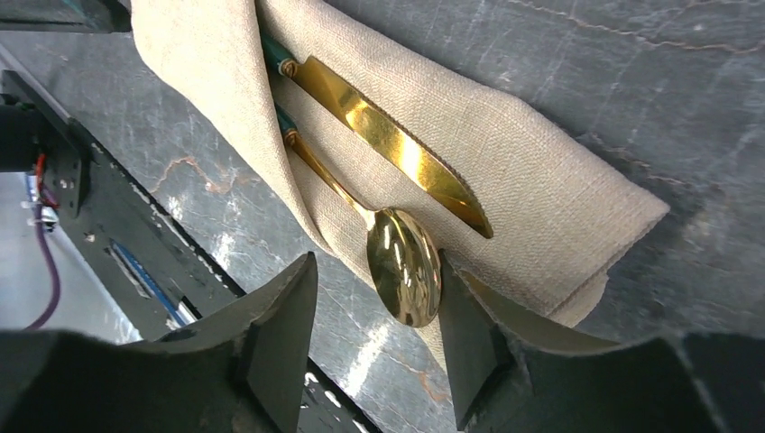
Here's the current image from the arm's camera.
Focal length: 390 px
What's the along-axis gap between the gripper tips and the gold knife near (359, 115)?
Approximately 4.4cm
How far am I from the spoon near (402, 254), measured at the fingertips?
Approximately 1.7cm
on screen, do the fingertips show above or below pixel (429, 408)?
Above
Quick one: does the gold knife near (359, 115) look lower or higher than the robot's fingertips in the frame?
Higher
